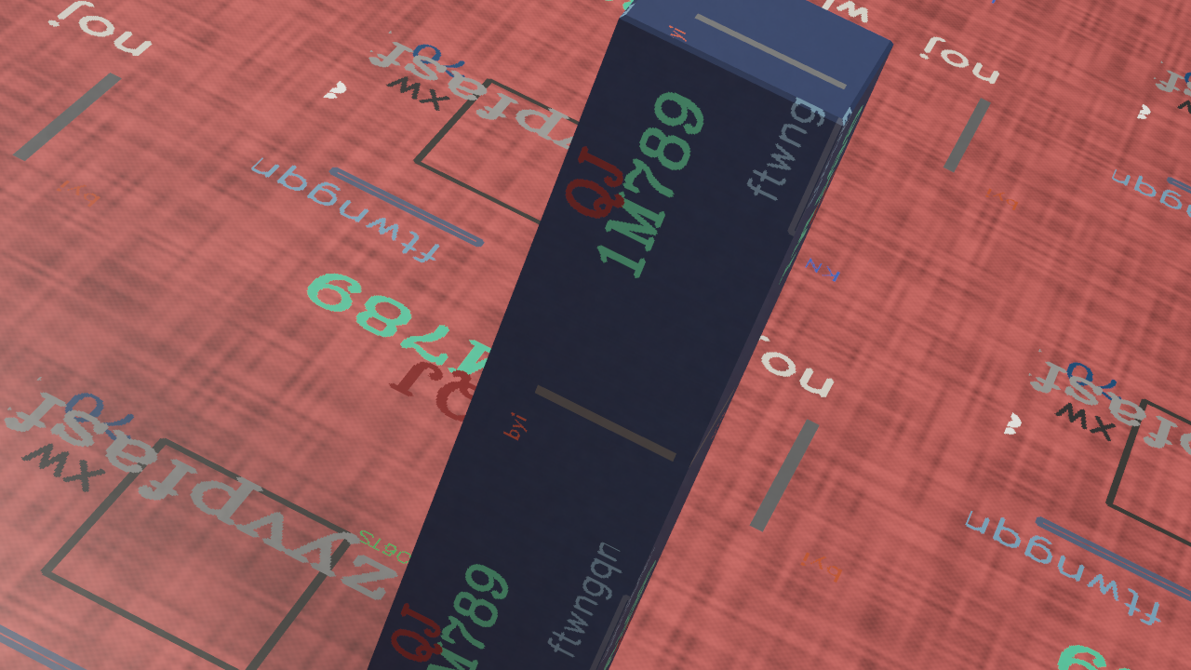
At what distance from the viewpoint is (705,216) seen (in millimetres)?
516

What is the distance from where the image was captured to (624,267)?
527mm

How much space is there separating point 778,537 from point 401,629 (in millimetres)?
158

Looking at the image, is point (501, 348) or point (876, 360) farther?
point (876, 360)

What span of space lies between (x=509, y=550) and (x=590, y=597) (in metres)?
0.02

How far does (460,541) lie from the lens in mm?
571

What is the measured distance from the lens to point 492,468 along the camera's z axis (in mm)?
560

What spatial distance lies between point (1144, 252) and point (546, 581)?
381 millimetres

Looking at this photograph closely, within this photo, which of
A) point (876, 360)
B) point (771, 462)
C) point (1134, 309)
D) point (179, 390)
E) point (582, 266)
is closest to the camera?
point (582, 266)

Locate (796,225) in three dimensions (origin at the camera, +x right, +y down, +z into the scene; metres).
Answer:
(0.036, -0.020, 0.511)

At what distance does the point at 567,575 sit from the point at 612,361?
0.05m

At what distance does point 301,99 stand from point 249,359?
0.407 ft

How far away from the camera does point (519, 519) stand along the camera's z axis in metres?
0.56

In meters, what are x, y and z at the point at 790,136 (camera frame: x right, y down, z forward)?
(0.035, -0.035, 0.502)

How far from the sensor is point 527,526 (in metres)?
0.56

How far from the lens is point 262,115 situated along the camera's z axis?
794mm

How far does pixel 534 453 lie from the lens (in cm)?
55.4

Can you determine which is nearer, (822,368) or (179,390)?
(179,390)

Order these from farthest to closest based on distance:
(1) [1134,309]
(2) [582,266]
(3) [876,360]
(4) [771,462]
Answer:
(1) [1134,309] > (3) [876,360] > (4) [771,462] > (2) [582,266]

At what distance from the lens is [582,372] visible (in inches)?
21.31

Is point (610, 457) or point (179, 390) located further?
point (179, 390)

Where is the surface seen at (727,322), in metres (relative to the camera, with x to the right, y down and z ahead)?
(0.024, -0.002, 0.525)

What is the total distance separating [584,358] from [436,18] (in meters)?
0.35
